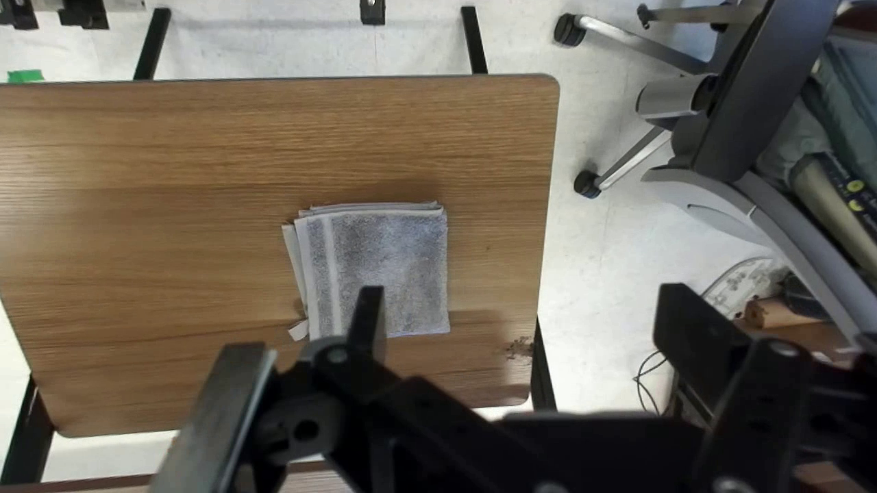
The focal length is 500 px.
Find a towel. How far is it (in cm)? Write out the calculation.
Position in the image: (404, 260)
Endpoints: (295, 272), (447, 268)
Apparent size = √((447 − 295)² + (272 − 268)²) = 152 px
Real size ≈ 17.7 cm
Depth = focal length × real size / apparent size = 500 × 17.7 / 152 = 58.2 cm
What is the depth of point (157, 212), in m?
0.544
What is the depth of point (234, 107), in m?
0.505
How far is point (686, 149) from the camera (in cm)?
80.4
